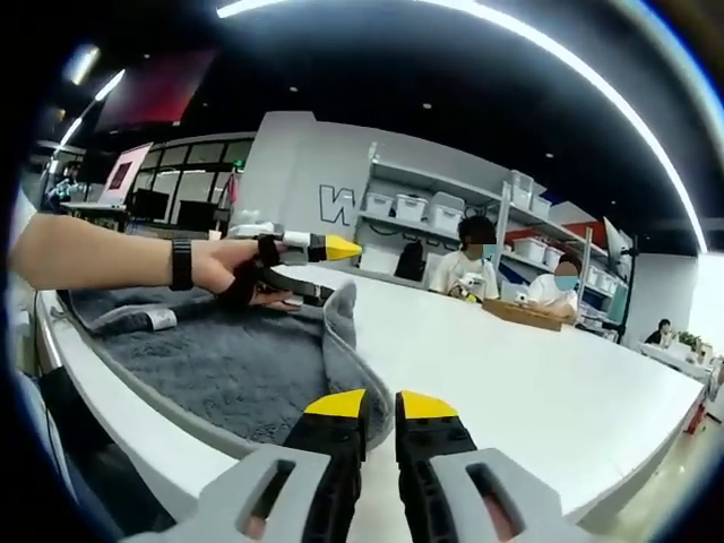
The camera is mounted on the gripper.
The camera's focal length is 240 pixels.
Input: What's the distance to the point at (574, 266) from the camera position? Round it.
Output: Approximately 127 centimeters.
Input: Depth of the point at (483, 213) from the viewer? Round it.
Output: Somewhere near 280 centimeters.
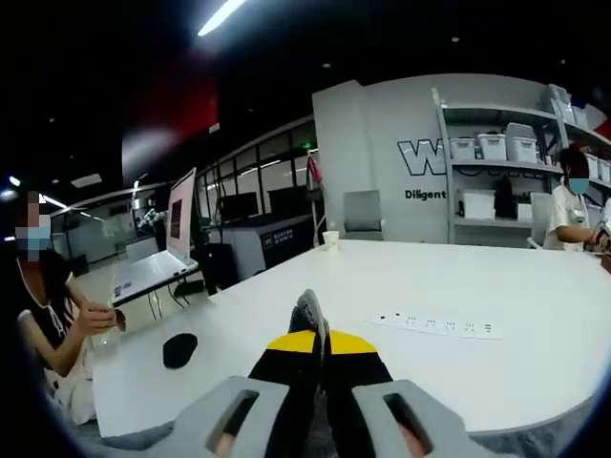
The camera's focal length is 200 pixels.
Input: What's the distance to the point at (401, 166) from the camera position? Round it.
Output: Approximately 226 centimeters.
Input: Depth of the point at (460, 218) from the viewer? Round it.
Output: Somewhere near 156 centimeters.
